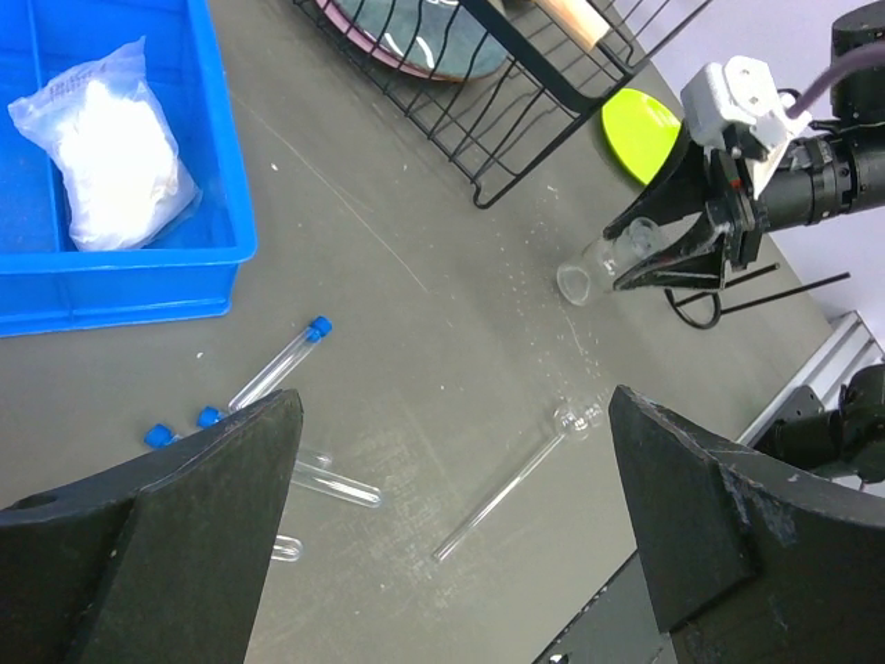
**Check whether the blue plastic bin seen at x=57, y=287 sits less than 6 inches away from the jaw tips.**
No

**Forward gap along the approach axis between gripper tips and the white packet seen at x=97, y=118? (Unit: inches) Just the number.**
7.3

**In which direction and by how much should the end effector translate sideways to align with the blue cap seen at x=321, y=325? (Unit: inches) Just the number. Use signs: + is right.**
-3.5

